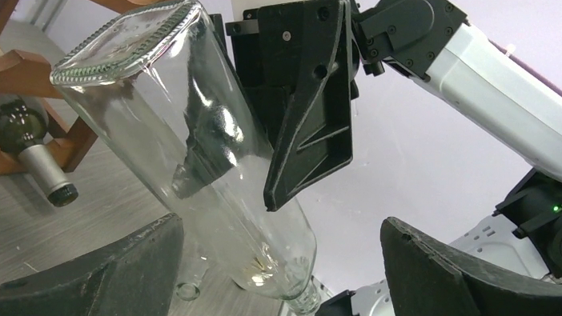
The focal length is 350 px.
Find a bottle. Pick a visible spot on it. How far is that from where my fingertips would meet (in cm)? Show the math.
Where the fingertips would meet: at (281, 223), depth ≈ 14.9 cm
Bottle: at (144, 80), depth ≈ 11.8 cm
Forward = object depth − fingertip depth = 11.8 − 14.9 = -3.1 cm
Right of the fingertips ≈ -4.6 cm
Down from the fingertips ≈ -5.3 cm
Total distance = √(forward² + right² + down²) = √((-3.1)² + (-4.6)² + (-5.3)²) = 7.7 cm
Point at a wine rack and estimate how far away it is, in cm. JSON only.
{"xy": [14, 74], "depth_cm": 29.4}
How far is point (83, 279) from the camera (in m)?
0.079
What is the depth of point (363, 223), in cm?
69.7
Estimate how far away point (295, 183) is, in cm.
19.5
